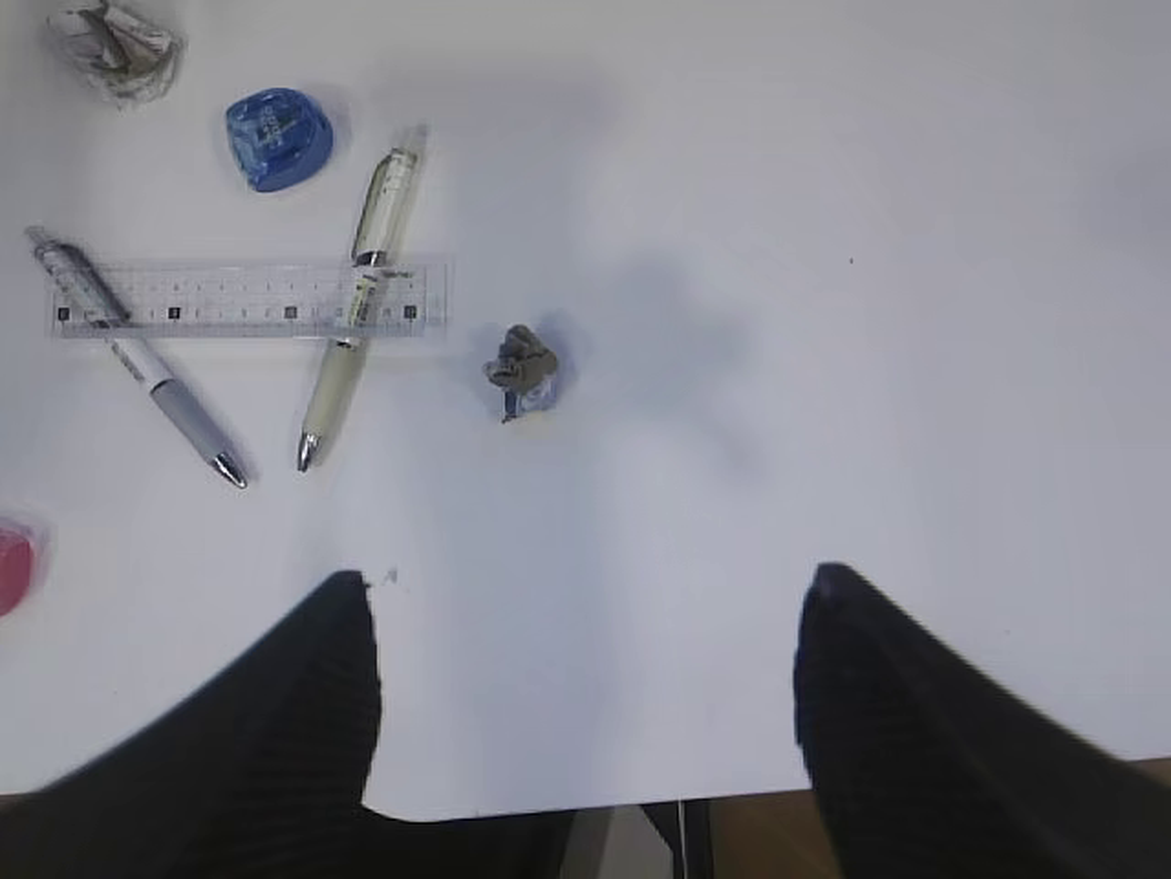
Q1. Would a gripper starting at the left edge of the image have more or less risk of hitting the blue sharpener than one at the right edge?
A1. more

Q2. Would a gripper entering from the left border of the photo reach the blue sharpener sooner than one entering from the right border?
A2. yes

